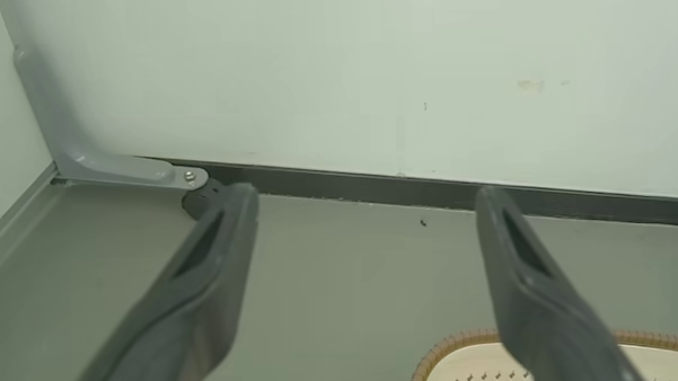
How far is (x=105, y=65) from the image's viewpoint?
2.414 ft

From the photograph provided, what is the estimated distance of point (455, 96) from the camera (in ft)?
2.296

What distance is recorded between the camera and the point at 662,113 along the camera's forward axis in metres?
0.674

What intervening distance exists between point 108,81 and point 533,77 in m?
0.558

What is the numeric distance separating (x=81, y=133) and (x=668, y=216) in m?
0.858

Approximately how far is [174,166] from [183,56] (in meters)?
0.187

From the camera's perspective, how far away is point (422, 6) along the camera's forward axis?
0.631m

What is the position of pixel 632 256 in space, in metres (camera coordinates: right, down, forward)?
(0.405, 0.091, 0.735)

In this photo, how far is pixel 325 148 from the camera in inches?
30.64

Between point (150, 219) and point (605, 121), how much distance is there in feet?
2.093

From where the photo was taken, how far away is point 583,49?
0.636m

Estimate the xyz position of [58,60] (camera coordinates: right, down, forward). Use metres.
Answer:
(-0.373, -0.174, 0.738)

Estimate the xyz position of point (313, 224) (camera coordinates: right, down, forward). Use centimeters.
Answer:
(-3.5, 4.9, 78.7)

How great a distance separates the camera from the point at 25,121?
28.41 inches

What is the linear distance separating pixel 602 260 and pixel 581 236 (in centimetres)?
4.9

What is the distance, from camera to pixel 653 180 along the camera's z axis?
2.428 ft

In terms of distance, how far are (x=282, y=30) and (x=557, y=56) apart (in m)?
0.335

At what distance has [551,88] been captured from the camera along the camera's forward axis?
67.3 cm
